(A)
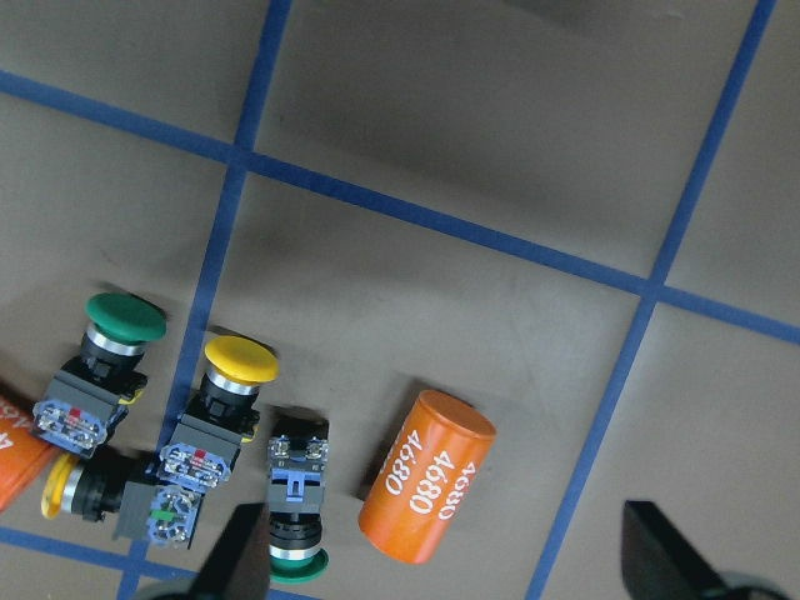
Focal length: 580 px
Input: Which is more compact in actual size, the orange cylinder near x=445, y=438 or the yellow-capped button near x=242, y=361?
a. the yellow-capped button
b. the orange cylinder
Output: a
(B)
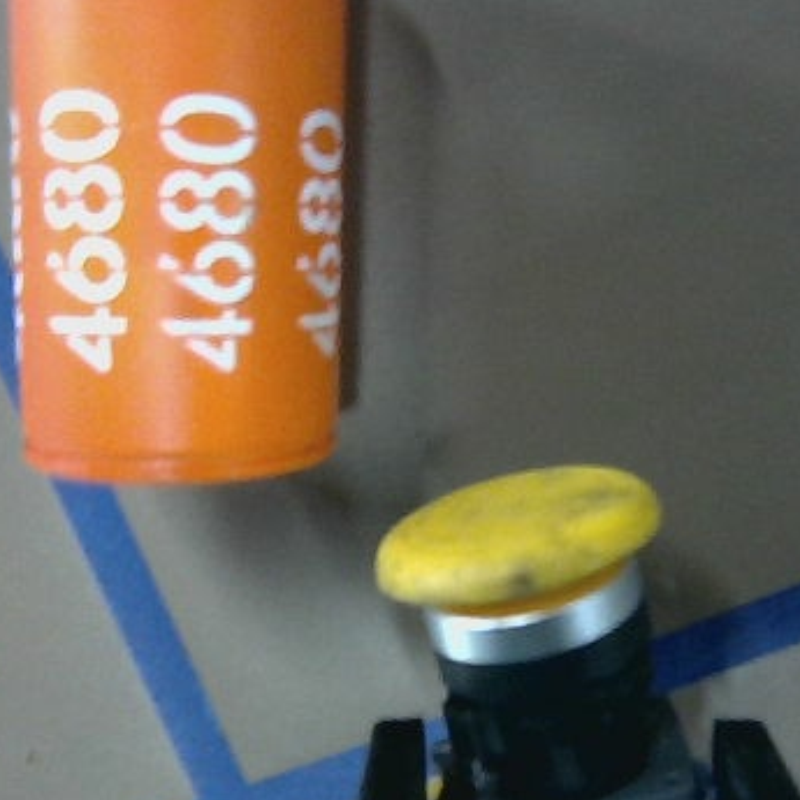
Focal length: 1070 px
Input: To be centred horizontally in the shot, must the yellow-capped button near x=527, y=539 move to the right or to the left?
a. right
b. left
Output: b
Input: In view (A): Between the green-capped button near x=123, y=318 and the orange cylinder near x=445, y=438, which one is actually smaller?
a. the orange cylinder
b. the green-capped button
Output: b
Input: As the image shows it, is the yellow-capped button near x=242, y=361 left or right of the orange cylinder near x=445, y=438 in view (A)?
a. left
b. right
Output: a
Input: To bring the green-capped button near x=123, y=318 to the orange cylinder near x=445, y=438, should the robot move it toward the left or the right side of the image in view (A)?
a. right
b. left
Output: a
